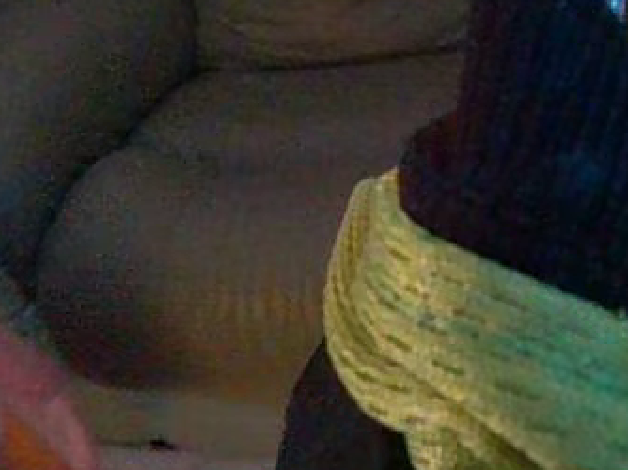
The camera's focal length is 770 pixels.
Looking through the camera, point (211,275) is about seventy-six centimetres away.
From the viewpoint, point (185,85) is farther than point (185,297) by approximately twenty-seven centimetres.
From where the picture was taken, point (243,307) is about seventy-four centimetres away.
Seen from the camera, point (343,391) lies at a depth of seven centimetres.
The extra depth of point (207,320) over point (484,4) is seventy centimetres.
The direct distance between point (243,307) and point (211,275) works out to four centimetres.
